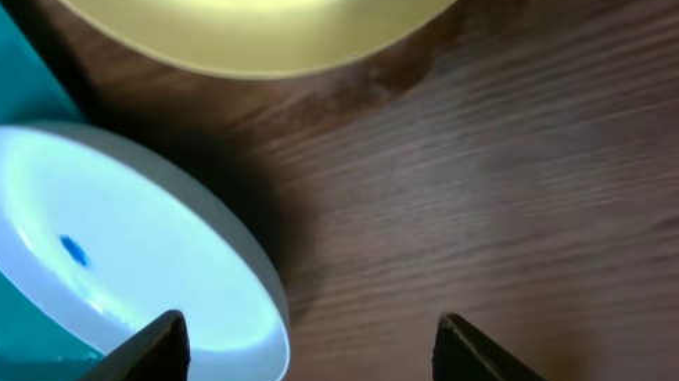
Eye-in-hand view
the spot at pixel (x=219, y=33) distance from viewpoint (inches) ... 5.9
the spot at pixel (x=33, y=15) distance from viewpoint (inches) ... 6.7
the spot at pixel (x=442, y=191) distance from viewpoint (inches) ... 7.3
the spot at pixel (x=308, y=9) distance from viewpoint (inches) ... 5.8
